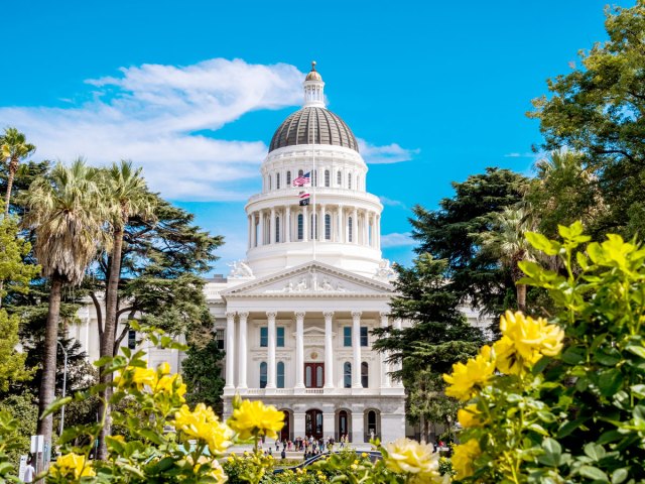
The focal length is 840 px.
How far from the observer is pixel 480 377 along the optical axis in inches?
161

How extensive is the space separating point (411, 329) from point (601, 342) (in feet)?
124

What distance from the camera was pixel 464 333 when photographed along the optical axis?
40.6 metres

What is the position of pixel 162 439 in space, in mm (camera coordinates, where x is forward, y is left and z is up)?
(4527, 860, -1061)

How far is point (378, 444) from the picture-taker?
502 cm

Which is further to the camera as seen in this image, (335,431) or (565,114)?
(335,431)

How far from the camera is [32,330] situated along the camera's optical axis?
44125 millimetres

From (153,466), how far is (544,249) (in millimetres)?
2283

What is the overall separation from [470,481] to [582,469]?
0.76 meters

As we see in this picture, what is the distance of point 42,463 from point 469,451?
25934mm

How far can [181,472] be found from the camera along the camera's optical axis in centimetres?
430

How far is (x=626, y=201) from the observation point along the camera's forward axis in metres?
26.3

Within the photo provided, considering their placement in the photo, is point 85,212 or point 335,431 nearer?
point 85,212

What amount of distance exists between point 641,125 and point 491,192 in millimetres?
24119

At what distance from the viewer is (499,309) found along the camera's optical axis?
3928cm

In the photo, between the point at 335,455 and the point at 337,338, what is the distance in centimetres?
7273

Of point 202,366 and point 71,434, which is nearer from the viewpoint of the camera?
point 71,434

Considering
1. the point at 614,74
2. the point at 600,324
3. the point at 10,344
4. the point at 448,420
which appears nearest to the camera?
the point at 600,324

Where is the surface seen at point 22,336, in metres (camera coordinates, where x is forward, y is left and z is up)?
(44.81, 15.99, -5.02)

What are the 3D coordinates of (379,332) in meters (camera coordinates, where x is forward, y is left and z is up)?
(42.72, -2.89, -4.58)

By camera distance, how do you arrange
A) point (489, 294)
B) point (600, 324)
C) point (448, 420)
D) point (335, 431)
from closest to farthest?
point (600, 324), point (489, 294), point (448, 420), point (335, 431)

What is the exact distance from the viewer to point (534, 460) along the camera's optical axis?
3.69 m

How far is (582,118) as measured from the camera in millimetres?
27344
